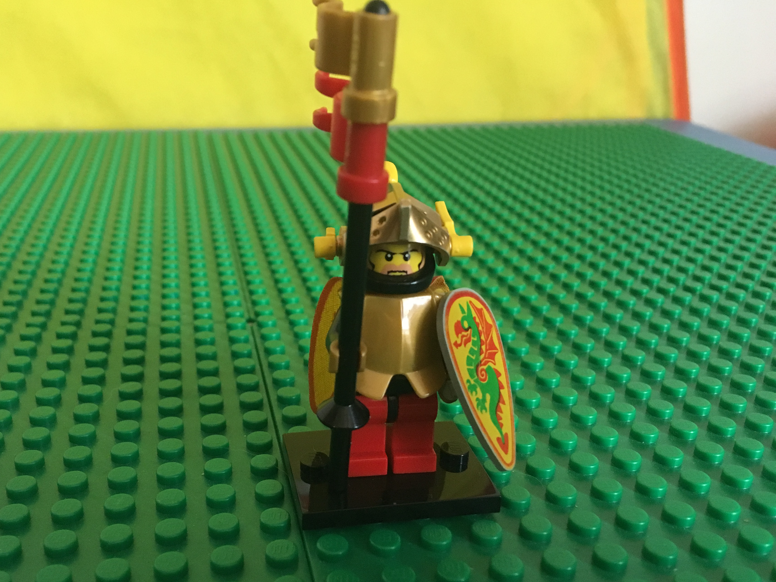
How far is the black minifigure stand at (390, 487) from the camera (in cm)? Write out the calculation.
Endpoints: (294, 482), (481, 464)
True span ≈ 3.2 cm
Apparent span = sqrt((481 - 294)^2 + (482 - 464)^2) = 188 px
Focal length ≈ 760 px
Distance = focal length * true span / apparent span = 760 * 3.2 / 188 = 12.9 cm
